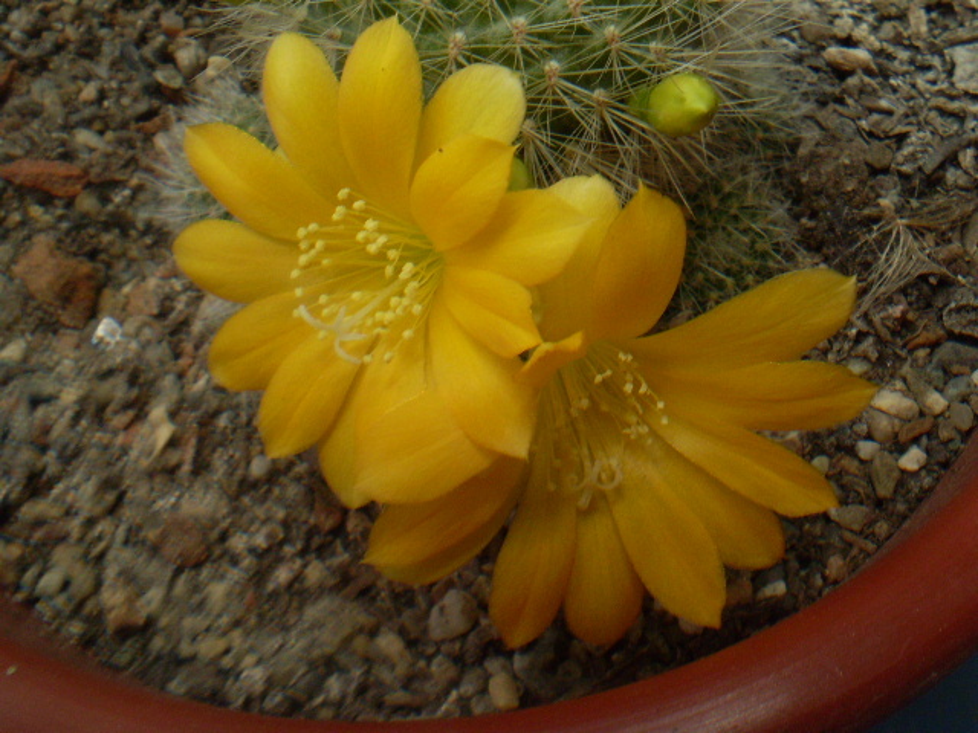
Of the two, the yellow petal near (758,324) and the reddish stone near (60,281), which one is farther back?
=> The reddish stone
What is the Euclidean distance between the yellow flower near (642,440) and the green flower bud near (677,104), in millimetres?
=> 31 millimetres
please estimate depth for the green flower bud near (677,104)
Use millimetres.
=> 131 millimetres
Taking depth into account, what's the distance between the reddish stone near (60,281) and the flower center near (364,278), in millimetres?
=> 44 millimetres
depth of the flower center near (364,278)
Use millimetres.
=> 136 millimetres
